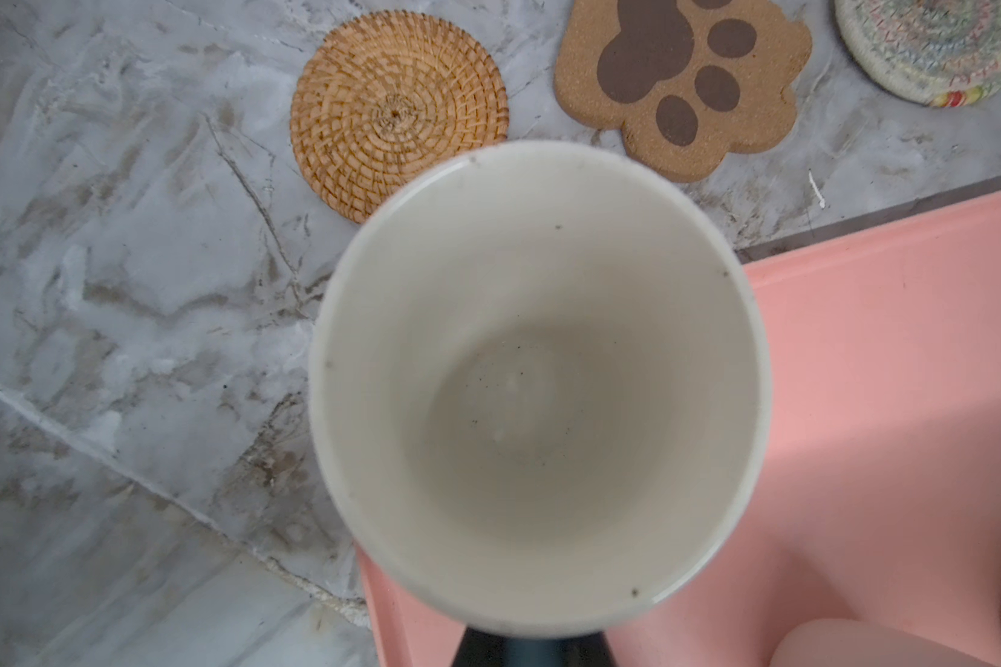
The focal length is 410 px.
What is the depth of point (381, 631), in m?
0.170
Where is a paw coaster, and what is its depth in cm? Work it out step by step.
Pixel: (674, 68)
Endpoints: (554, 87), (790, 87)
Size in the image = 790 - 554 = 236 px
True size ≈ 11.5 cm
Depth = focal length × true size / size in the image = 410 × 11.5 / 236 = 20.0 cm
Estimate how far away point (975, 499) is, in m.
0.184
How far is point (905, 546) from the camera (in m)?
0.182
